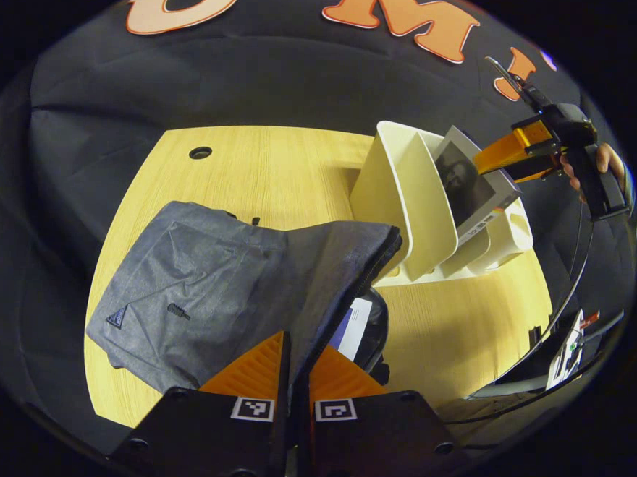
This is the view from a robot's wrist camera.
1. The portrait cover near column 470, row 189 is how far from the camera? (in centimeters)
Roughly 30.8 cm.
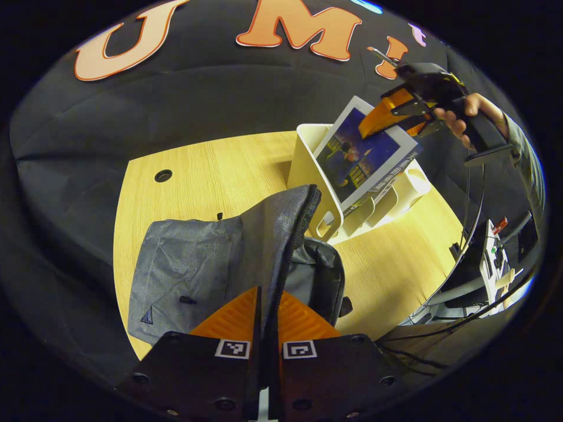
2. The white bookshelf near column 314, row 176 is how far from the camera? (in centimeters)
Roughly 37.0 cm.
